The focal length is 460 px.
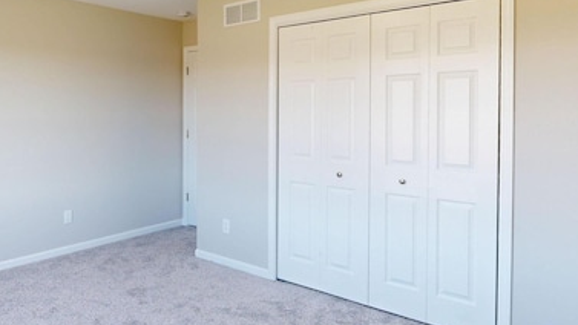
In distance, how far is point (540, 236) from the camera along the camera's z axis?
2.85 meters

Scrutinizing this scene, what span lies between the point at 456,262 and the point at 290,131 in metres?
1.44

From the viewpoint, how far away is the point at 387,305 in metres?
3.40

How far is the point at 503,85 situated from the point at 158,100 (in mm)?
3437

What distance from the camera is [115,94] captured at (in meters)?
4.51

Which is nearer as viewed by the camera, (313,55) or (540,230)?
(540,230)

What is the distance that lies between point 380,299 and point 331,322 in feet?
1.42

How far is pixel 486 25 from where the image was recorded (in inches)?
113

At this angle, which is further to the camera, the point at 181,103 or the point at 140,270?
the point at 181,103

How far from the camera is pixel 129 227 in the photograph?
4793 mm

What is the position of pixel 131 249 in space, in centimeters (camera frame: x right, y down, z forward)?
(-156, 85, 442)

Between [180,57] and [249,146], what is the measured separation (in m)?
1.93

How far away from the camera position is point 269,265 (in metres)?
3.91

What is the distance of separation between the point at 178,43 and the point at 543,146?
3799mm

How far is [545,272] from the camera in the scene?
2.85 meters

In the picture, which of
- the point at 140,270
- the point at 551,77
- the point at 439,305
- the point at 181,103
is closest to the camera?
the point at 551,77

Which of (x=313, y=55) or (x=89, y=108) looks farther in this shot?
(x=89, y=108)

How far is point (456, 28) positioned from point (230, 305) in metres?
2.35

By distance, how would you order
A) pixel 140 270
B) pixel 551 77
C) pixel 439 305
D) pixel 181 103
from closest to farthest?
1. pixel 551 77
2. pixel 439 305
3. pixel 140 270
4. pixel 181 103

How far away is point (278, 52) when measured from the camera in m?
3.71

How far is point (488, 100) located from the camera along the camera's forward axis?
2905mm

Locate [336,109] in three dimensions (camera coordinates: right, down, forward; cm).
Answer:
(33, -40, 347)

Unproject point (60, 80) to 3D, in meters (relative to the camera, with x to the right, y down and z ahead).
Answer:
(-2.15, -0.76, 3.99)
